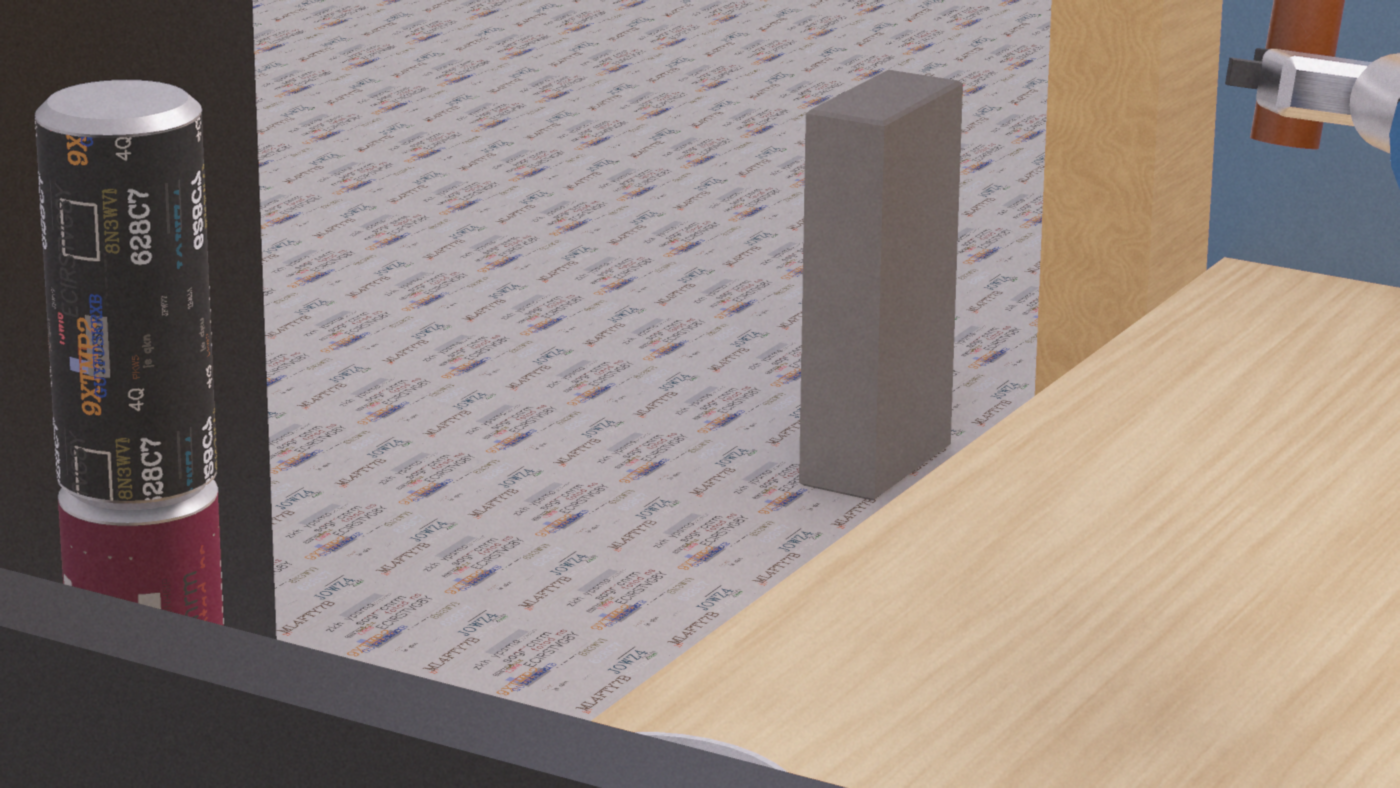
Which is farther away in this picture, the can at pixel (127, 293) or the surface at (756, 262)?
I'd go with the surface at (756, 262).

checking depth order, the surface at (707, 747) or the surface at (54, 133) nearer the camera?
the surface at (54, 133)

Could you work out the distance between the surface at (756, 262) and the surface at (707, 747)? Round it.
About 10 feet.

What's the depth of the surface at (146, 480) in this frame? Round it.
4 feet or so.

please estimate depth for the surface at (49, 554)
Round it.
Its depth is about 9 feet.

